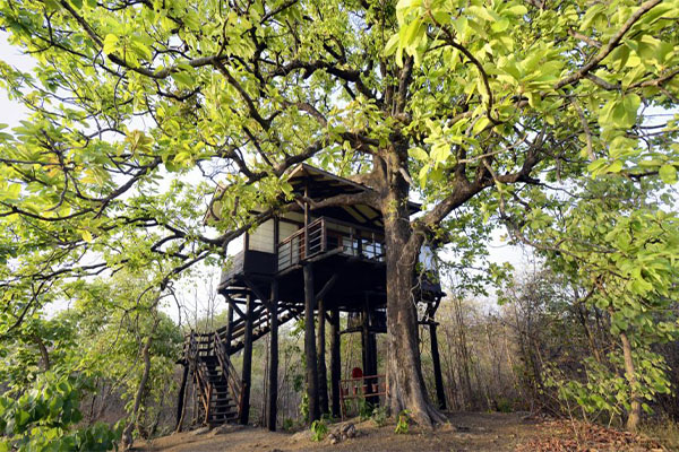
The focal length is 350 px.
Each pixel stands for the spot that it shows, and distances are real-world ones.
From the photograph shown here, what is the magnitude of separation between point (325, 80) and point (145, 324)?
1022cm

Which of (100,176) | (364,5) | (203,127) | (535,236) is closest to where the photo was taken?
(100,176)

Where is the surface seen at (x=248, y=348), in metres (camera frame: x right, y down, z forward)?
(-3.25, 4.38, 12.33)

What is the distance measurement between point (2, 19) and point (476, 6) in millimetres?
4357

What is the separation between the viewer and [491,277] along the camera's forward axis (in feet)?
24.5

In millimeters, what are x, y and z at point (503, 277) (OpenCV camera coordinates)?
(3086, 972, 6520)

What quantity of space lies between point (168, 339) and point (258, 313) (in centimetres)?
410

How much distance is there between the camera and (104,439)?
2584 millimetres

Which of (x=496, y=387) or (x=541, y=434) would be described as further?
(x=496, y=387)

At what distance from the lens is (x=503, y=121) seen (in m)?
2.36

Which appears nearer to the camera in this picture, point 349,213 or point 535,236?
point 535,236

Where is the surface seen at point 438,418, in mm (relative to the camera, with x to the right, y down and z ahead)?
(2049, 3993, 7148)

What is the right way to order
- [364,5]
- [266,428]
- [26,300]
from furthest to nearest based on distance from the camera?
[266,428] → [364,5] → [26,300]

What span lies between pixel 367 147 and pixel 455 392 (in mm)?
10918

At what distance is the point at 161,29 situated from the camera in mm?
4887

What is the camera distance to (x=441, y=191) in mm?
6383

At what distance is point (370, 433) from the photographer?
22.4ft

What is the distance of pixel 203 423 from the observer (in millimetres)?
11992

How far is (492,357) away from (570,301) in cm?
802

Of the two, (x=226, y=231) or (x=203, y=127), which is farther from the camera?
(x=226, y=231)

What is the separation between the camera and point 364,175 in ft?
33.9

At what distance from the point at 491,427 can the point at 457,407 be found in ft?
23.4

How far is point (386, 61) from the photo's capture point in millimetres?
8953
